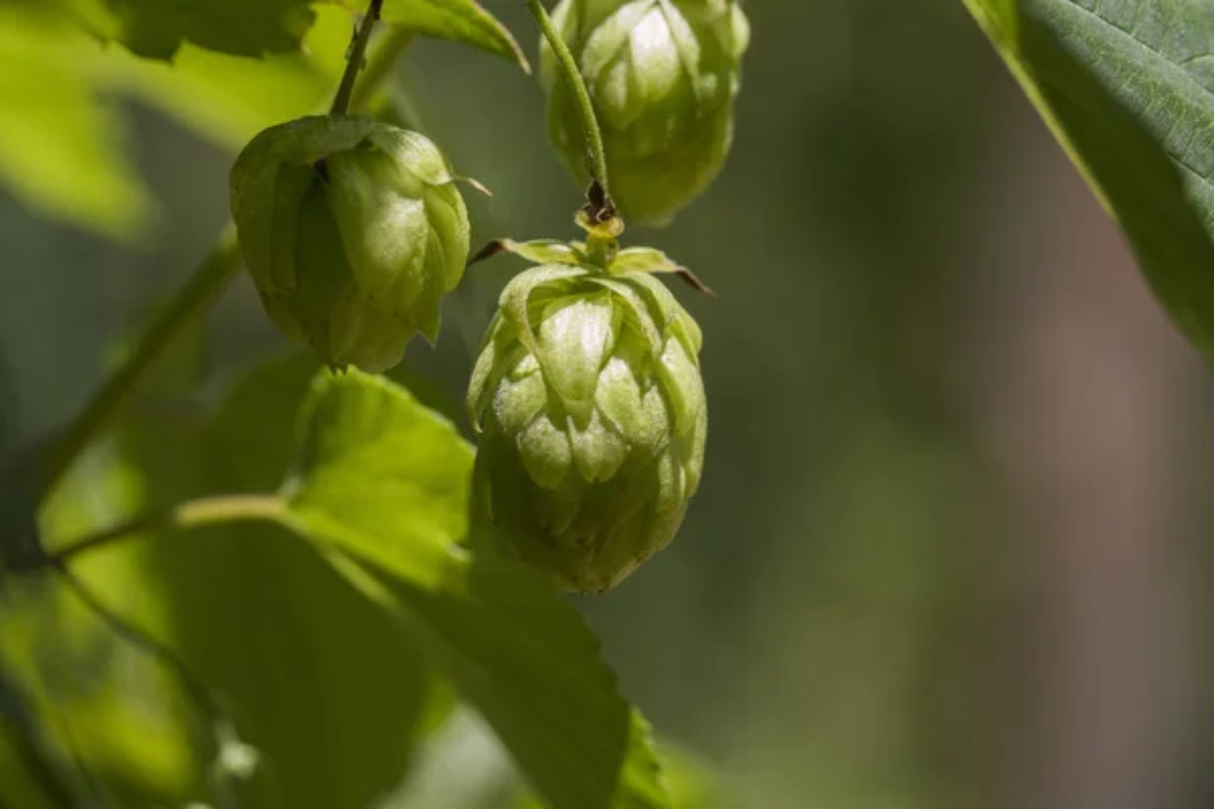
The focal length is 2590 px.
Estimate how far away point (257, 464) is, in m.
0.34
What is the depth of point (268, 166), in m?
0.25
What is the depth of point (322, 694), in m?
0.34
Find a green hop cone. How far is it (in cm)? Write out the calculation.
Position in the image: (589, 421)
Endpoints: (585, 591), (589, 272)
Apparent span = sqrt((589 - 585)**2 + (591 - 272)**2) = 319 px
Physical span ~ 3.1 cm
Depth = focal length * physical span / apparent span = 2590 * 3.1 / 319 = 25.2 cm
